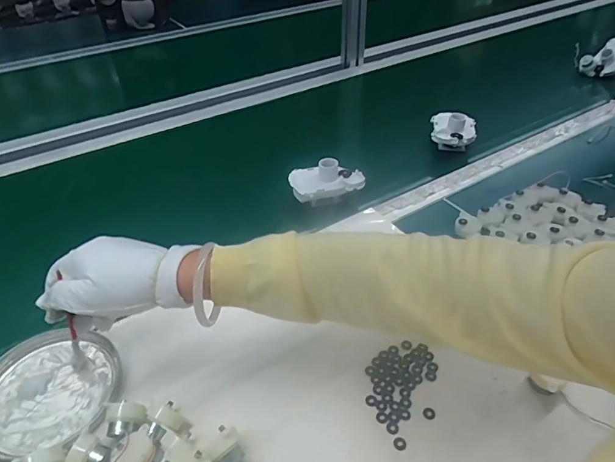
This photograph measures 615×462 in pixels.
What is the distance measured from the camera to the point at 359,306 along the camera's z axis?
1.170 ft

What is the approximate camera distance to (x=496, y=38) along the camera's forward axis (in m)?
1.327

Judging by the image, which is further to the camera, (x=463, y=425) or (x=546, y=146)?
(x=546, y=146)

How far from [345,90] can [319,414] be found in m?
0.789

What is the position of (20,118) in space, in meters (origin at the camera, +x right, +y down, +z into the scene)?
(-1.406, -0.551, 2.180)

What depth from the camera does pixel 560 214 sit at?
0.571 m

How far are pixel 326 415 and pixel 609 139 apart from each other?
0.716 meters

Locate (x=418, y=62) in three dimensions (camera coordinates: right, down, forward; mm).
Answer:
(294, -447, 1180)

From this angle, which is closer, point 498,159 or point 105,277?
point 105,277

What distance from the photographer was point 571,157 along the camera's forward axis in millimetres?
761

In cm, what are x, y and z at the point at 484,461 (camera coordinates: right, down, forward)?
(14.6, 18.9, 36.7)

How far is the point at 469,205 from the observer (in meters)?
0.643

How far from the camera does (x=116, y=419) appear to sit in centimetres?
37.7

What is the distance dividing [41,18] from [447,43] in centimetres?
173.3

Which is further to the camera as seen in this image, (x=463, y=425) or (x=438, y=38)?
(x=438, y=38)

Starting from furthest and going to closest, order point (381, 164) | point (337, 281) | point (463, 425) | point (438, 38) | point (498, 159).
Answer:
1. point (438, 38)
2. point (381, 164)
3. point (498, 159)
4. point (463, 425)
5. point (337, 281)

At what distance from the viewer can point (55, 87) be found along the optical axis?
2.109 metres

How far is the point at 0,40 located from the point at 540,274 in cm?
233.4

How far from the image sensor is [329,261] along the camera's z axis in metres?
0.352

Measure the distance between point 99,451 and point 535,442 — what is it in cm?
36.4

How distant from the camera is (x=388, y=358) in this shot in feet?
1.463

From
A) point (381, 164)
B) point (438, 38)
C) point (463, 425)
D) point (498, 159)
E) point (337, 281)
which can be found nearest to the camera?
point (337, 281)

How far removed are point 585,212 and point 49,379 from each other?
0.644 m
